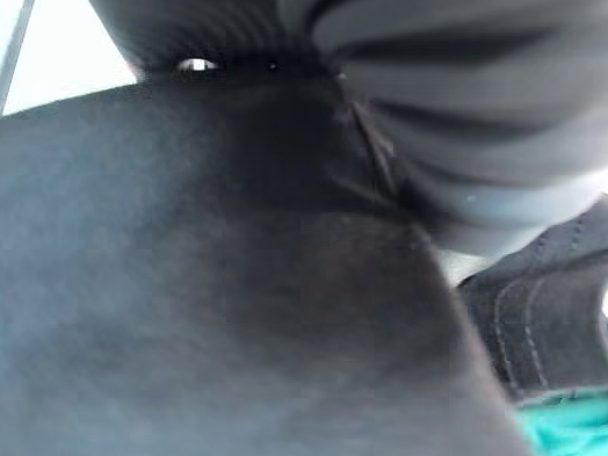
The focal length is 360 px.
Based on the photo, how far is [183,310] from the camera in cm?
6.3

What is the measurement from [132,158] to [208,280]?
1.09 inches

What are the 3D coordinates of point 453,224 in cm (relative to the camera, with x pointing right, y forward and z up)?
(2.9, 7.0, 0.1)

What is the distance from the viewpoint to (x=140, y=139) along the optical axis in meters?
0.071

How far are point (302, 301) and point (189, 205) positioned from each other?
0.090ft

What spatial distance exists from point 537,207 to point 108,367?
77 millimetres

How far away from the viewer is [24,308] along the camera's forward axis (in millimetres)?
62

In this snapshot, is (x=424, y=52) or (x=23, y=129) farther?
(x=23, y=129)

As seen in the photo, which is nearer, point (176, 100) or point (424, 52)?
point (424, 52)

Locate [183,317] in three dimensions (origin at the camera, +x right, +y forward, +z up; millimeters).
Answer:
(-21, 63, -16)

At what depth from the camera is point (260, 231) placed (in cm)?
6.7

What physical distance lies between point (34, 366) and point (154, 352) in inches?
0.75

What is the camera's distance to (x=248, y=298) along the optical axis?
6.4 centimetres

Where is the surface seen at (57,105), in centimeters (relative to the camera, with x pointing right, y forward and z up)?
(-4.8, 7.4, 2.4)

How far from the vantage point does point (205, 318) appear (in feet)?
0.206

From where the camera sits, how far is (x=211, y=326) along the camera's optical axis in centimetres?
6.2

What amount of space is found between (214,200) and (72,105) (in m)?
0.034

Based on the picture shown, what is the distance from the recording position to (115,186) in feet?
0.226

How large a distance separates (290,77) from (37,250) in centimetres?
5.6

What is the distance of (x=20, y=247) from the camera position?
0.212 feet
